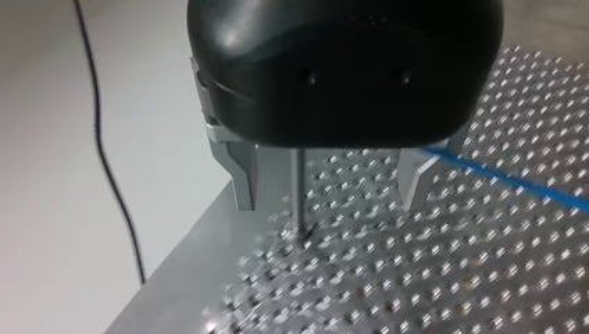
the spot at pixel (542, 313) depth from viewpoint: 10.6 in.
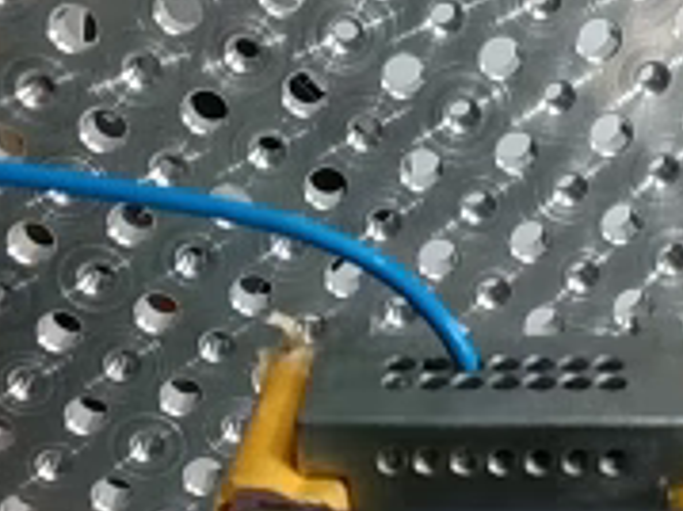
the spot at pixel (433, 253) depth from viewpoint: 9.9 in.
